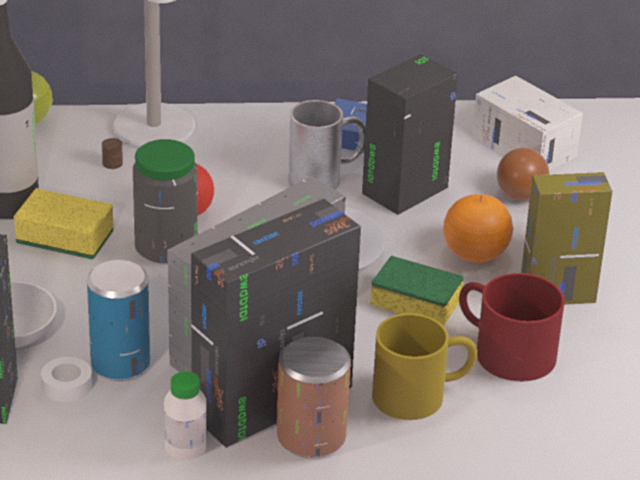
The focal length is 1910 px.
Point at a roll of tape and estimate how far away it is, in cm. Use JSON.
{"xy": [66, 370], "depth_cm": 209.4}
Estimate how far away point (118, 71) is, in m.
2.873
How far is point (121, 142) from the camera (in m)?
2.433
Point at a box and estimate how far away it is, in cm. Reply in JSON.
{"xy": [526, 121], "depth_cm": 243.6}
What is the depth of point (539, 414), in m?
2.074
